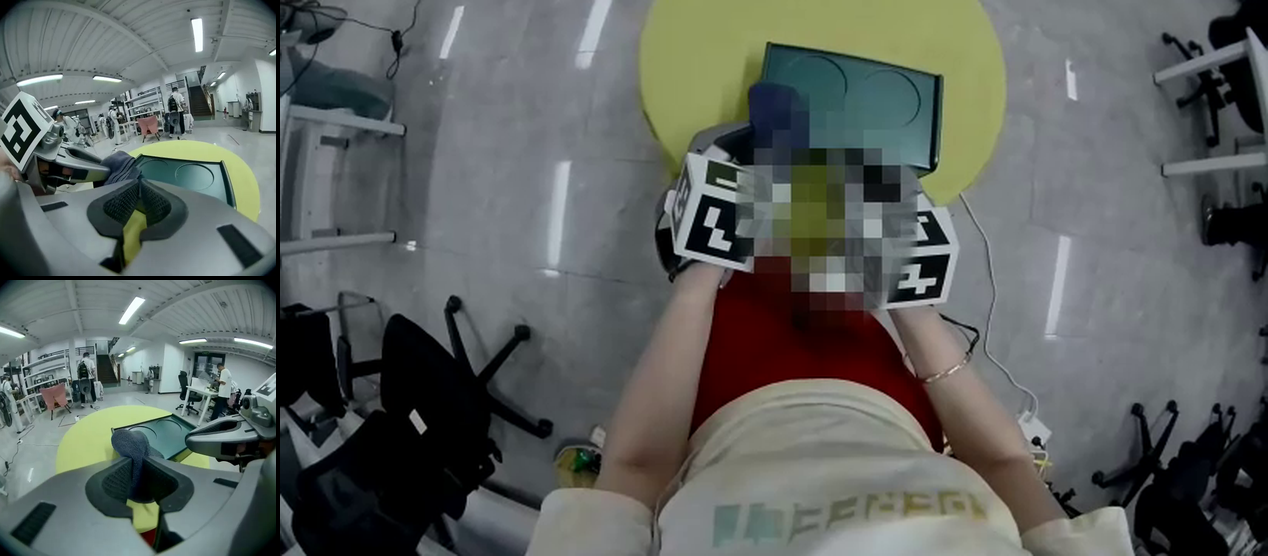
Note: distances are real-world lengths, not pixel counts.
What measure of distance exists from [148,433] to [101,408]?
7.586 ft

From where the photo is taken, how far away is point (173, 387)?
13.321ft

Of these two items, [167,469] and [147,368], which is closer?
[167,469]

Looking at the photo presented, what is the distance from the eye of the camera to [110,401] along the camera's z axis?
2774 millimetres

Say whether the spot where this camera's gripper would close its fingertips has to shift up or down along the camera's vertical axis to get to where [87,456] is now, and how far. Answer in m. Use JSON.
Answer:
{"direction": "down", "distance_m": 0.074}

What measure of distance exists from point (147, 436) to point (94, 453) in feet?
0.607

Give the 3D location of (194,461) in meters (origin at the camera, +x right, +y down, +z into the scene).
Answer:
(0.176, 0.137, 0.208)

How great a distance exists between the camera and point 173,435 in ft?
0.707

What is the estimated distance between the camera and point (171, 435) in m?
0.216

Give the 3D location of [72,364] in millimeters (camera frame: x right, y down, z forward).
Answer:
(-2588, -2123, 2342)

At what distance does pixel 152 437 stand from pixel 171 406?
8.674 ft

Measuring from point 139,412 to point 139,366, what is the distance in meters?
5.254

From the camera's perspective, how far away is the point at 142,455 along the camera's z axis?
0.093m

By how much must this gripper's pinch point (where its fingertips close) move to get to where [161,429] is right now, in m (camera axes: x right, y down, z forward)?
(0.063, -0.017, 0.124)

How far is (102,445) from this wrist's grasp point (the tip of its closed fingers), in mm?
216

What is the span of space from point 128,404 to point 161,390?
7.188 ft

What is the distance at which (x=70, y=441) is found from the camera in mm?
265

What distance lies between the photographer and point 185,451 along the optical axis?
0.182 meters

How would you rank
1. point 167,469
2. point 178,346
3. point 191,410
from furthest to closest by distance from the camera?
1. point 178,346
2. point 191,410
3. point 167,469

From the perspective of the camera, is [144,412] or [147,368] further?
[147,368]

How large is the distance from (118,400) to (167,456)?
9.419 ft

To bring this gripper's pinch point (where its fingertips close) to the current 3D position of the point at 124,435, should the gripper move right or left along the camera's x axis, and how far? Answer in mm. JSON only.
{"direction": "left", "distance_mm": 23}

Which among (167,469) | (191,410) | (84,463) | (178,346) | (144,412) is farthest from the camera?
(178,346)

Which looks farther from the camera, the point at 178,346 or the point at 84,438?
the point at 178,346

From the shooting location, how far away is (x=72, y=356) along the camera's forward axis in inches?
85.75

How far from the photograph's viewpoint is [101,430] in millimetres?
347

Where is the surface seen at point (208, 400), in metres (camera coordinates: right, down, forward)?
(1.418, -0.335, 1.341)
